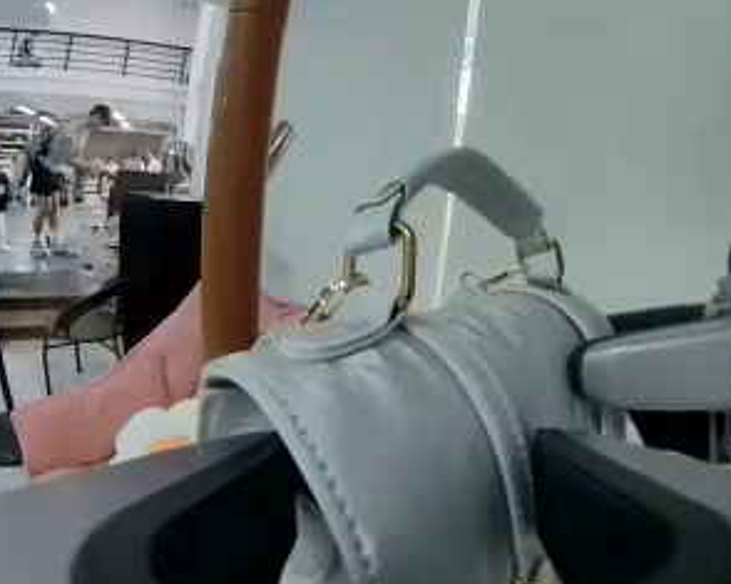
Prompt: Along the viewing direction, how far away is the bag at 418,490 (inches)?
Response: 3.2 inches

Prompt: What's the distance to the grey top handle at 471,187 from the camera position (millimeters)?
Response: 128 millimeters

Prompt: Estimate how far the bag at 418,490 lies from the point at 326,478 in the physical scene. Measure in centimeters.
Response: 2.2 centimeters

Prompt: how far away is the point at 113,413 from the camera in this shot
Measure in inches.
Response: 34.2 inches

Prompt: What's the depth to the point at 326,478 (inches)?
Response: 3.0 inches

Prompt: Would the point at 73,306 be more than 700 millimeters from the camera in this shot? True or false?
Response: true

